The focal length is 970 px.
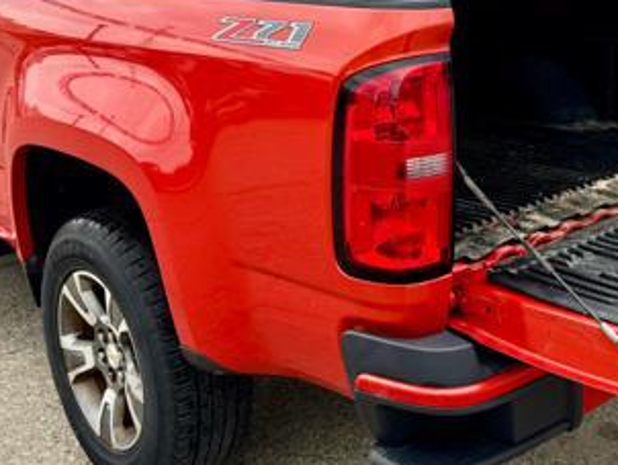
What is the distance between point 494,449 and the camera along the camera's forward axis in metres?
2.14

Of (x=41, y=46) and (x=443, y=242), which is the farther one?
(x=41, y=46)

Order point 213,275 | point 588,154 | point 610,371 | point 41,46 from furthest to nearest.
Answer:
point 588,154 → point 41,46 → point 213,275 → point 610,371

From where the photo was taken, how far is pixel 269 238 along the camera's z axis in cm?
228

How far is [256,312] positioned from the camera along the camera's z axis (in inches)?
95.0

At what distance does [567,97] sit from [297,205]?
2.24 m

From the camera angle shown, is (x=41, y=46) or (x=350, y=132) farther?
(x=41, y=46)

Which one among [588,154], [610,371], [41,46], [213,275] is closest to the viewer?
[610,371]

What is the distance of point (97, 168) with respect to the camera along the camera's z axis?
10.1 feet

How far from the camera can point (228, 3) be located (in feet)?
7.64

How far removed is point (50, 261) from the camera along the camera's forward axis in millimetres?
3178

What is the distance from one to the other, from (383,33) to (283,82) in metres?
0.27

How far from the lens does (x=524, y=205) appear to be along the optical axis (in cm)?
302

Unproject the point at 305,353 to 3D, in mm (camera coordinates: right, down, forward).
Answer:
(-3, 284, 2351)

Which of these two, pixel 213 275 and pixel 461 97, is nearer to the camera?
pixel 213 275

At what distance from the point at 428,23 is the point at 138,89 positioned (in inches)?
36.4

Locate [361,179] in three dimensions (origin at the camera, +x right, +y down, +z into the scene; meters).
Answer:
(0.11, -0.11, 2.03)

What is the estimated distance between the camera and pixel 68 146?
288 centimetres

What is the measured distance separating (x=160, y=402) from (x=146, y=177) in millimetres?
674

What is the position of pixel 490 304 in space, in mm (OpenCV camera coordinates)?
(408, 162, 2165)

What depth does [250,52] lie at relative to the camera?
2.21 meters

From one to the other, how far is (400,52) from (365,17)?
0.35 feet

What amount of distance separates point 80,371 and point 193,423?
1.80 feet
